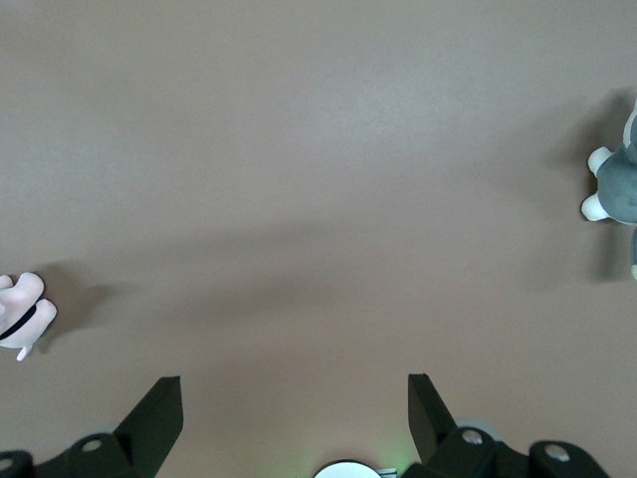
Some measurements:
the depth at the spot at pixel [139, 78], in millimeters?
590 mm or so.
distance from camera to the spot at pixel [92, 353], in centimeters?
About 68.5 cm.
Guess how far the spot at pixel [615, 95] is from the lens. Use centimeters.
Its depth is about 57.3 cm.
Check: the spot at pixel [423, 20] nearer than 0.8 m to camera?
Yes
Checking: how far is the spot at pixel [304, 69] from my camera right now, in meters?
Its depth is about 0.581 m.
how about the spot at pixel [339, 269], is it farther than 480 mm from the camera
Yes
